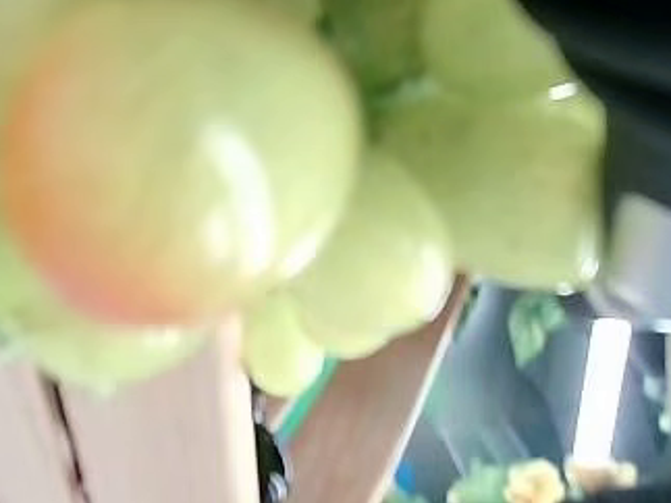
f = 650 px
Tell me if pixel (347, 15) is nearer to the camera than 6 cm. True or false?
false
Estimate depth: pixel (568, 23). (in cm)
around 6.2 cm
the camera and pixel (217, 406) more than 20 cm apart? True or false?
false
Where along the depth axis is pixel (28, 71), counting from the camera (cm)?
around 5.7 cm
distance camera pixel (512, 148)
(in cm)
around 8.7 cm
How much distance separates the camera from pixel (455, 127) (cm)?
around 9.1 cm
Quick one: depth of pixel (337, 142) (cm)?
around 6.2 cm
